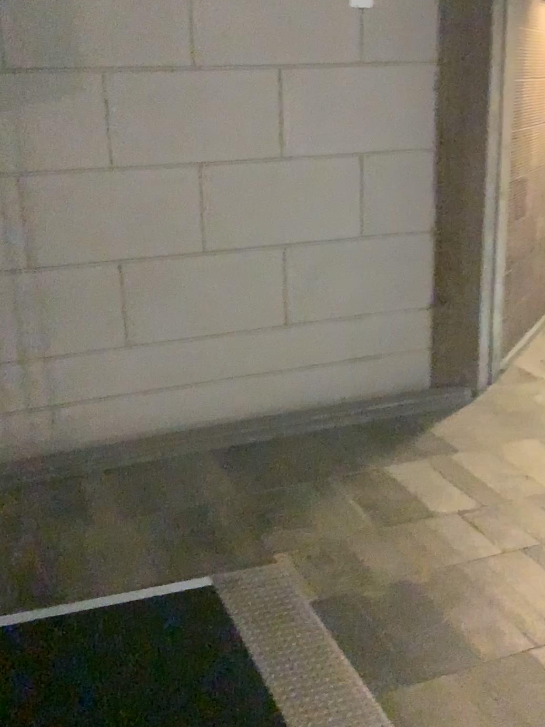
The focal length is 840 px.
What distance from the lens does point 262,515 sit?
324 cm

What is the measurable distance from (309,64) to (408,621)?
7.88 ft

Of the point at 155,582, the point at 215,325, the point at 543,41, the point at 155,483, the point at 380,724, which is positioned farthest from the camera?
the point at 543,41

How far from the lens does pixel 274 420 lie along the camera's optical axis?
160 inches

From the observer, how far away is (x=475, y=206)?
13.1ft

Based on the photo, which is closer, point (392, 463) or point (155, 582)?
point (155, 582)

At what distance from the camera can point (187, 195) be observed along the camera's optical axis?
3675 millimetres

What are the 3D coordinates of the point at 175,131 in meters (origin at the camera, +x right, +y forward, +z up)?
(-0.42, 3.57, 1.00)

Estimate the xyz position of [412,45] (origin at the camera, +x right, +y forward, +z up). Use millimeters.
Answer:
(654, 3827, 1486)

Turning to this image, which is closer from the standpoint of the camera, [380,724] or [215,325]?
[380,724]

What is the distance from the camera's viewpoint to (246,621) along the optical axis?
2.58 metres

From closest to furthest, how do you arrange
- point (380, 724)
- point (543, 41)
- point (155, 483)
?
1. point (380, 724)
2. point (155, 483)
3. point (543, 41)

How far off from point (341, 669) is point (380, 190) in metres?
2.35

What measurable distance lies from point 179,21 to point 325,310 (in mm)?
1487

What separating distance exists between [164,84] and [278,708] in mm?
2469

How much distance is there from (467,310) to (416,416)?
597 mm

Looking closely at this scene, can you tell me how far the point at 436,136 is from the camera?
3997 millimetres

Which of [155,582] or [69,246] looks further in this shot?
[69,246]

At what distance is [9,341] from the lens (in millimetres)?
3602

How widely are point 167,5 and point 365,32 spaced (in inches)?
36.1

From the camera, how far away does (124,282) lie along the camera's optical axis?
146 inches

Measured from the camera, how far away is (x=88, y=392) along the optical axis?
149 inches

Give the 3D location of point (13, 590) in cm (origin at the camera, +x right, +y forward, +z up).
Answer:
(-83, 277, -73)
